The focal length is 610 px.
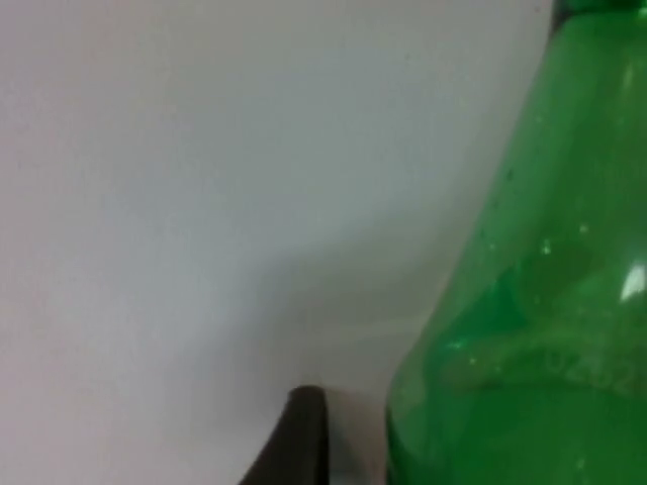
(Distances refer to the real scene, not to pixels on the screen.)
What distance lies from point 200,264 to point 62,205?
0.026m

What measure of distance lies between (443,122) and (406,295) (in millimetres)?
32

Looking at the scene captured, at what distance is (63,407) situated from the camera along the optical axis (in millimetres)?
120

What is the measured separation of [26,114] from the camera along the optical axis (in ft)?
0.352

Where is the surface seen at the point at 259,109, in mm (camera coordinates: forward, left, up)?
(107, 11, 26)

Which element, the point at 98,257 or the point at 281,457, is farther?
the point at 98,257

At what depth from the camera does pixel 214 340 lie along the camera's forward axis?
0.117m

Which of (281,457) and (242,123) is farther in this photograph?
(242,123)

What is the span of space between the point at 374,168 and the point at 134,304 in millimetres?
51

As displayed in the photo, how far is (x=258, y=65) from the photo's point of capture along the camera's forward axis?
0.347ft

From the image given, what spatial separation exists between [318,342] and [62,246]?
50 millimetres

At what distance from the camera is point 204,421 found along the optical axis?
0.121 m

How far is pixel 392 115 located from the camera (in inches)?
4.24

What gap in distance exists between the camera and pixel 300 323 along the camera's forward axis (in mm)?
116

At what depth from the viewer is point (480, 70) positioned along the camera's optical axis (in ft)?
0.349

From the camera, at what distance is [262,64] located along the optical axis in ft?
0.347

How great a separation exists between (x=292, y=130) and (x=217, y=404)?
0.054 metres

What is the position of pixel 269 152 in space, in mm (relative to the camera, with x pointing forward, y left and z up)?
(109, 9, 19)

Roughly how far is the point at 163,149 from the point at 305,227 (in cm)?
2.9

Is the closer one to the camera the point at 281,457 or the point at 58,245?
the point at 281,457

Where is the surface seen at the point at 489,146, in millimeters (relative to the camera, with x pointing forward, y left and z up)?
(109, -30, 20)
